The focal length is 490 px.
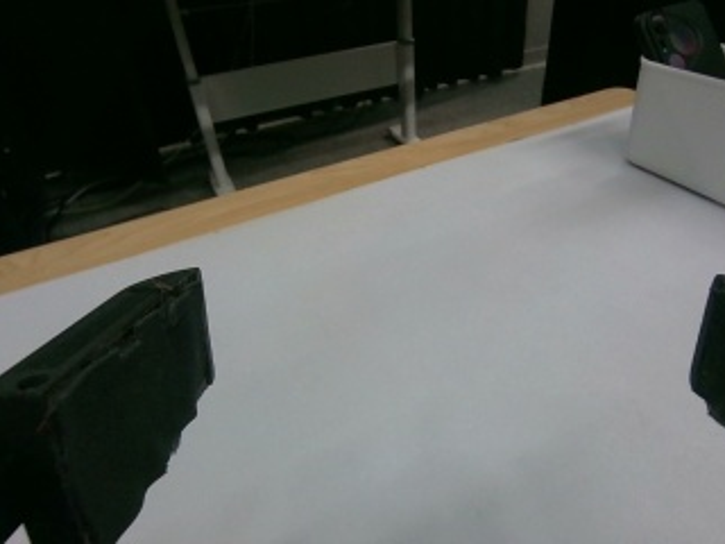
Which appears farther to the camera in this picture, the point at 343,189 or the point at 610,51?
the point at 610,51

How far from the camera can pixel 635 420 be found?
0.235 meters

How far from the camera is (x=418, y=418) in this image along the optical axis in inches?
9.80

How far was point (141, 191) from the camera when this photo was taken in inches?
72.37

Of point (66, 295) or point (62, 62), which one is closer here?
point (66, 295)

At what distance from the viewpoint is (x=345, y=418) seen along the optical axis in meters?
0.253

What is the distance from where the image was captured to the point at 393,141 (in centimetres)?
203.4

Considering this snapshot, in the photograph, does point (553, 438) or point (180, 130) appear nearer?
point (553, 438)

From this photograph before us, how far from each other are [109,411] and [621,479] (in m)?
0.222

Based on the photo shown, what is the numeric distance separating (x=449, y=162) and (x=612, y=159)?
0.157 meters

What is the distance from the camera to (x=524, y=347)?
280 millimetres

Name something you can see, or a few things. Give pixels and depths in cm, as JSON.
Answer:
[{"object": "case", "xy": [683, 35], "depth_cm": 39.2}]

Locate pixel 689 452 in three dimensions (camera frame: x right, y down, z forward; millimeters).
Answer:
(155, 86, 219)

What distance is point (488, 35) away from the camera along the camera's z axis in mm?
2404

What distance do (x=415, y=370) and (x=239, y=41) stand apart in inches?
69.31

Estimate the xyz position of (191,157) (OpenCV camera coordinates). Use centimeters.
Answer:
(-68.3, -46.1, 203.4)

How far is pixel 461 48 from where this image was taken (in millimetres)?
2378

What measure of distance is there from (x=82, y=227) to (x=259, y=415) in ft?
5.451
